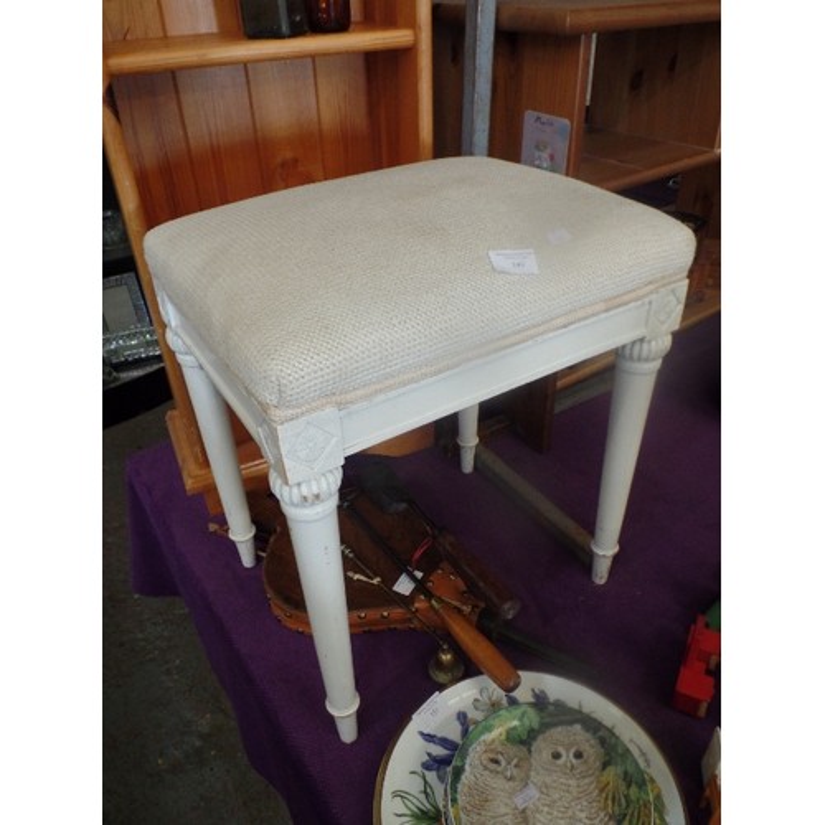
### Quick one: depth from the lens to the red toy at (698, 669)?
887 millimeters

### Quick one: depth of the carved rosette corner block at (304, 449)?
668 millimeters

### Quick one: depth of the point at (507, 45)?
1046 millimeters

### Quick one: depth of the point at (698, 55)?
1210 millimeters

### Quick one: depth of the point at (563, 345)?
774 millimeters

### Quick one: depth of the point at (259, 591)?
1014 millimeters

